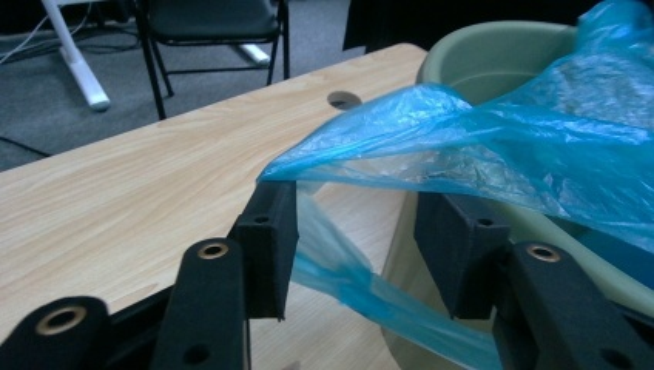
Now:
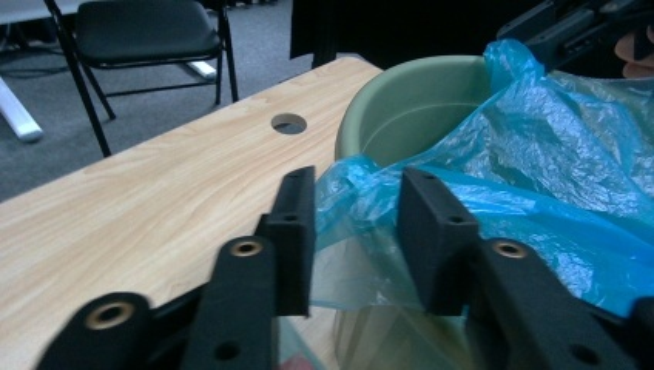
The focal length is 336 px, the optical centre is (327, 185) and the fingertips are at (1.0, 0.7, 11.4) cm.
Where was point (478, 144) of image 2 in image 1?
[554, 96]
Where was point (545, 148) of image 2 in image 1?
[624, 102]
